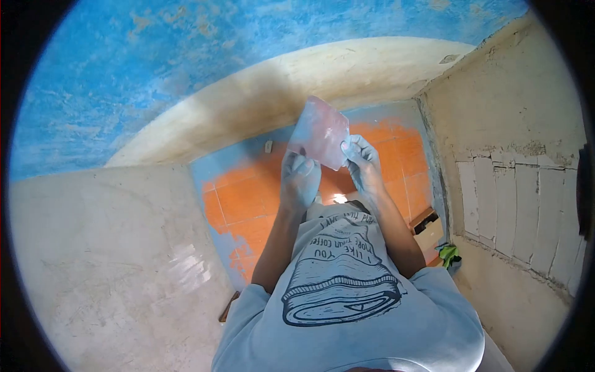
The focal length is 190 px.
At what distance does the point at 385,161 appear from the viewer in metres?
1.492

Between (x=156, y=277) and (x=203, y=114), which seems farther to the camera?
(x=156, y=277)

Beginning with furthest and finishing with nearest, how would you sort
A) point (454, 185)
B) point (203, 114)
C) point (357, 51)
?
point (454, 185)
point (203, 114)
point (357, 51)

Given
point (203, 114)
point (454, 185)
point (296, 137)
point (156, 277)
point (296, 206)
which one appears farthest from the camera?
point (454, 185)

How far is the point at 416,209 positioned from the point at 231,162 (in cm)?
165.9

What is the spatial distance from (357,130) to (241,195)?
1.138m

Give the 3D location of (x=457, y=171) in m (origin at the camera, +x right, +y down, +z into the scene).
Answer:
(1.269, -0.166, 1.157)

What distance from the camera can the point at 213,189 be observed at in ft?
5.171

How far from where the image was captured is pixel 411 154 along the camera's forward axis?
56.02 inches

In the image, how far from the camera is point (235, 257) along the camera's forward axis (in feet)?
5.463

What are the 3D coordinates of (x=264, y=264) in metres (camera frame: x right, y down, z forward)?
(-0.080, 0.159, 0.396)

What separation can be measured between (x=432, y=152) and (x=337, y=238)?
1510mm

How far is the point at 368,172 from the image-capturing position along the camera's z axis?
0.340 m

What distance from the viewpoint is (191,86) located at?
0.489 meters

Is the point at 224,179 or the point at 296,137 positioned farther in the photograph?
the point at 224,179

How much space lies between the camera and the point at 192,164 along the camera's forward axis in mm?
1513

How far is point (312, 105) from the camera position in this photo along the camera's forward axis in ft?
0.939

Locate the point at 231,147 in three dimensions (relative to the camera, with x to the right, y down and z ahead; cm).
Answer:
(-58.7, -37.3, 150.2)

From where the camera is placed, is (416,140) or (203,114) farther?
(416,140)

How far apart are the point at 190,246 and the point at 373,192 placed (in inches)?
57.90

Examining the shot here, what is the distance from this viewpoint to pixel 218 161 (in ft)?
5.046

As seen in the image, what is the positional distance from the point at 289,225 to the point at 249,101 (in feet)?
2.210

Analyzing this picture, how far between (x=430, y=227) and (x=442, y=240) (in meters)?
0.407
